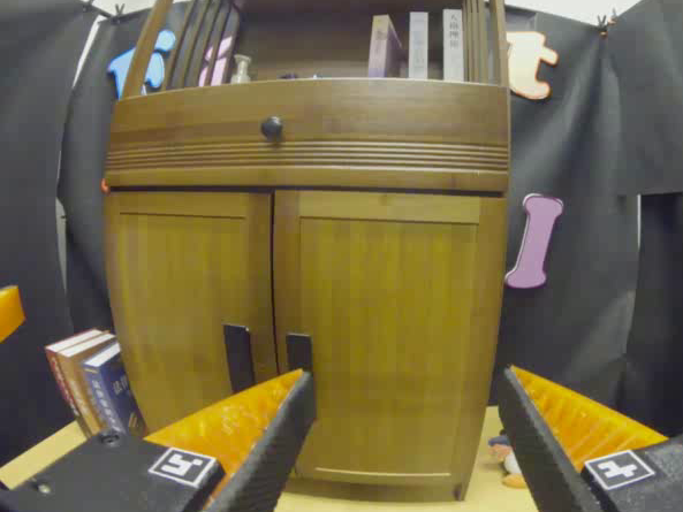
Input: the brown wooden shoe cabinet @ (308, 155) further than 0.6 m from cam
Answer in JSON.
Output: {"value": false}
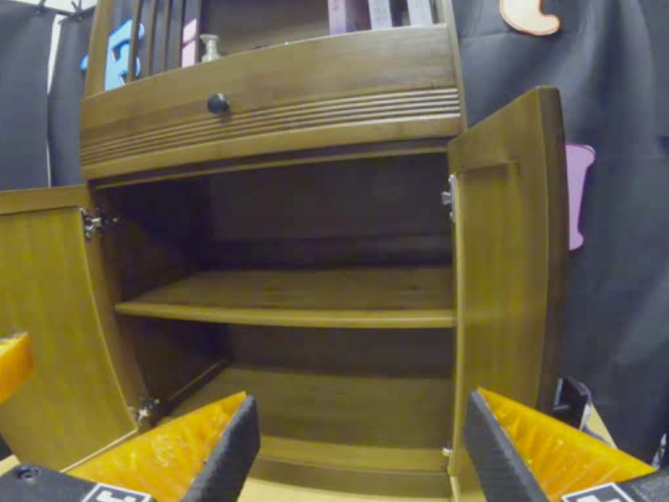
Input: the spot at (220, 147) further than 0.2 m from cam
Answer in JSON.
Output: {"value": true}
